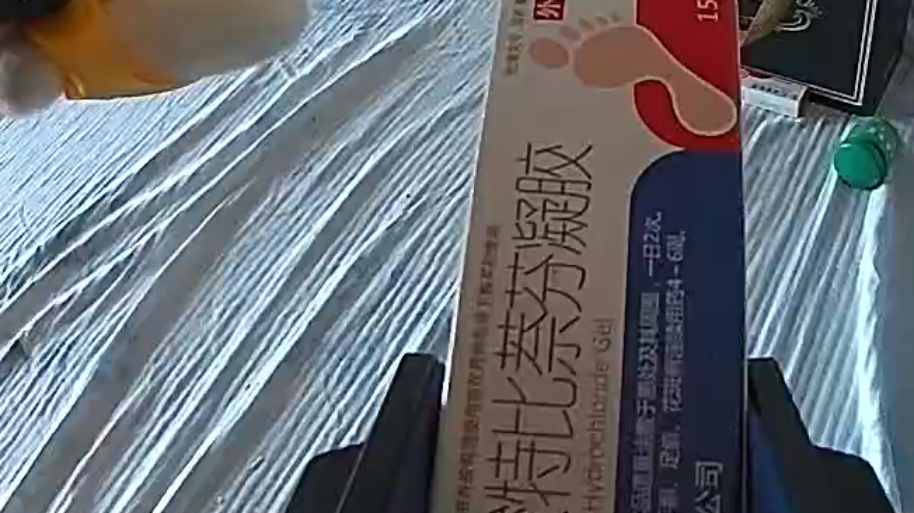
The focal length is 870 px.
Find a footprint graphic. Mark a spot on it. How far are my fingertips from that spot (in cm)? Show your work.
Where the fingertips would meet: at (587, 398), depth ≈ 12.9 cm
Footprint graphic: at (609, 55), depth ≈ 13.3 cm
Ahead = object depth − fingertip depth = 13.3 − 12.9 = 0.4 cm
Right of the fingertips ≈ 0.3 cm
Down from the fingertips ≈ -5.3 cm
Total distance = √(ahead² + right² + down²) = √(0.4² + 0.3² + (-5.3)²) = 5.3 cm
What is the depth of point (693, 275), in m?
0.116
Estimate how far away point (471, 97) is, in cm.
76.3
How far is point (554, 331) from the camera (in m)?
0.112
